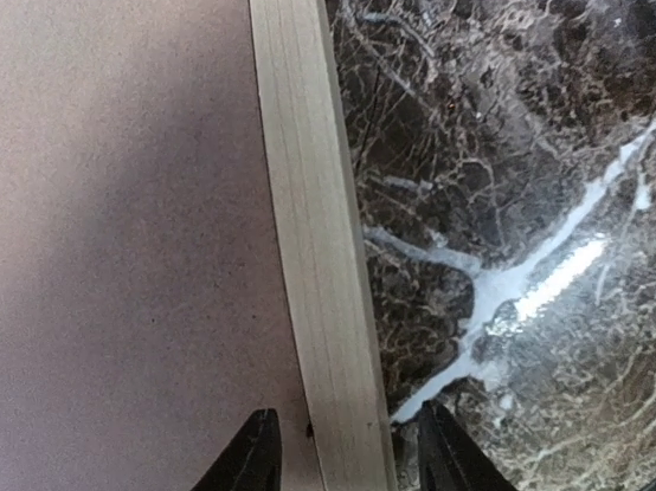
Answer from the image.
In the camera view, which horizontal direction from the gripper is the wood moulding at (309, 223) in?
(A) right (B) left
(B)
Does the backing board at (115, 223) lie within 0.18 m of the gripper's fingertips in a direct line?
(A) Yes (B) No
(A)
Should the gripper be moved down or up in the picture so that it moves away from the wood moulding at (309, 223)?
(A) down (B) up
(A)
